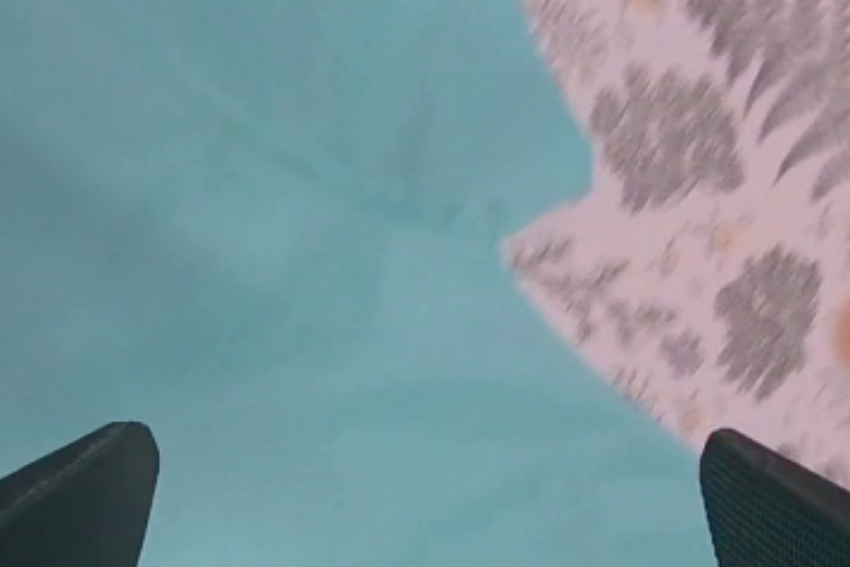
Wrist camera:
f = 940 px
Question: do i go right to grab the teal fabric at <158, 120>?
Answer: no

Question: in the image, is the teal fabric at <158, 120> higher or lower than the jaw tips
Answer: higher

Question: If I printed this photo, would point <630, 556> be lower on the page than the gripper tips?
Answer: yes

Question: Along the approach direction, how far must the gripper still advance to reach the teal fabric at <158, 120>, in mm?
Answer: 136

